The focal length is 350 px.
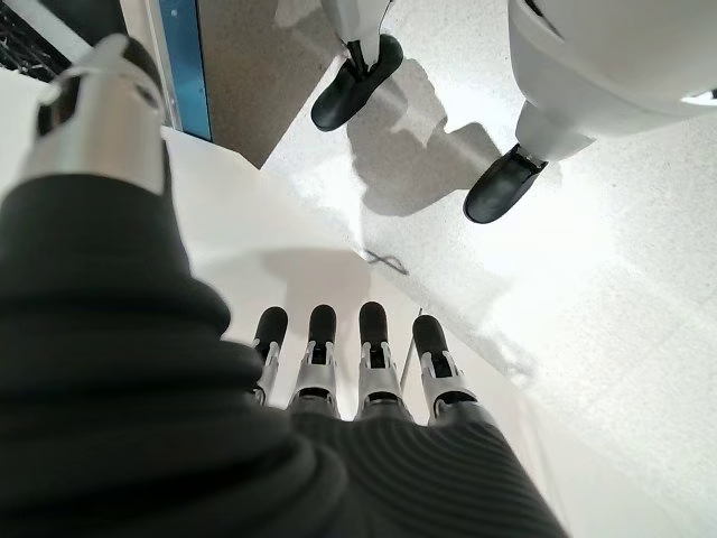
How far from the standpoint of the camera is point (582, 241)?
513 millimetres

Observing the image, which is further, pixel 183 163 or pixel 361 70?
pixel 361 70

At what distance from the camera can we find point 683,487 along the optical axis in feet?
1.575

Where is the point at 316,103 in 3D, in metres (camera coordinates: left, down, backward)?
(0.030, -0.257, -0.621)

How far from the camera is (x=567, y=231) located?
1.702ft

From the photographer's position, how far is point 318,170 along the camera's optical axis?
636 mm

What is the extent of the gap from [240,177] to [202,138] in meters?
0.097

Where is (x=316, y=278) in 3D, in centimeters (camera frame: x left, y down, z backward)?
(1.7, 3.0, -35.2)

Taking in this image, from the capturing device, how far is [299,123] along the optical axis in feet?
2.110

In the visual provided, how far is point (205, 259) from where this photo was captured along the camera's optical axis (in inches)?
9.75

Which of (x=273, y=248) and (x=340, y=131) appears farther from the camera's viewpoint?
(x=340, y=131)

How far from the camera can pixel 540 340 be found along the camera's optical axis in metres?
0.532

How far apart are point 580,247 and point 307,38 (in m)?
0.561

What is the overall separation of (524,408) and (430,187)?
0.338m

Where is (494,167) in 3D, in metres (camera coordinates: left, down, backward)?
(-0.244, -0.124, -0.535)

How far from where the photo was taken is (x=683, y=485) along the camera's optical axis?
0.480m

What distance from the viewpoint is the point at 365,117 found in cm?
60.8

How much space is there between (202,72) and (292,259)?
27.3 centimetres

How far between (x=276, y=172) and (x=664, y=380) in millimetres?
671

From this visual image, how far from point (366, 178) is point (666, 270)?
439 mm

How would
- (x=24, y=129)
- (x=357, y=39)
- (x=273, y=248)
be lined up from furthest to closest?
(x=357, y=39) > (x=273, y=248) > (x=24, y=129)

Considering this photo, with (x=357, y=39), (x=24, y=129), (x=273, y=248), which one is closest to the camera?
(x=24, y=129)
